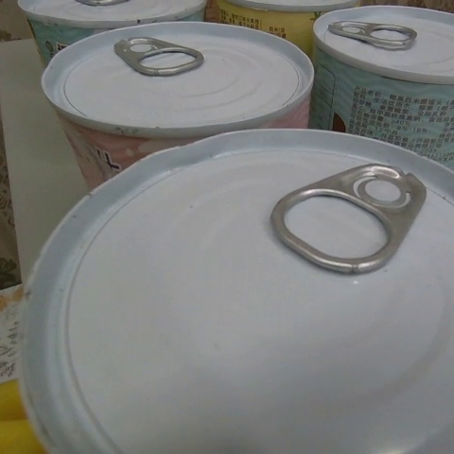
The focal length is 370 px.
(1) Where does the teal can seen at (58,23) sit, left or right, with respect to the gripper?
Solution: left
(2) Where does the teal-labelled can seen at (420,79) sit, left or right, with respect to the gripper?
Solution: right
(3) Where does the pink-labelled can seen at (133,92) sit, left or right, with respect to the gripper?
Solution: left
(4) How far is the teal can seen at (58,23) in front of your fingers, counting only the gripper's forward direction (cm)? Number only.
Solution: 8.4
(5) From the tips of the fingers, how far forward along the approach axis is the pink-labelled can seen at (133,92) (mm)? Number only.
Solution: 32
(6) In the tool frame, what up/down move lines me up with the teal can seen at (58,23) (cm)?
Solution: up 8.1
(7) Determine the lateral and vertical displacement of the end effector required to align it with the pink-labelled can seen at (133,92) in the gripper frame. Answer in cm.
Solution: left 4.0; up 6.2
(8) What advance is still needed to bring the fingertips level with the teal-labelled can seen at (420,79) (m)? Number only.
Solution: 0.048
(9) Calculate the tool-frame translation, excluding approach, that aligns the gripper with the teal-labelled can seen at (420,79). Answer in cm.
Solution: right 3.9; up 6.4
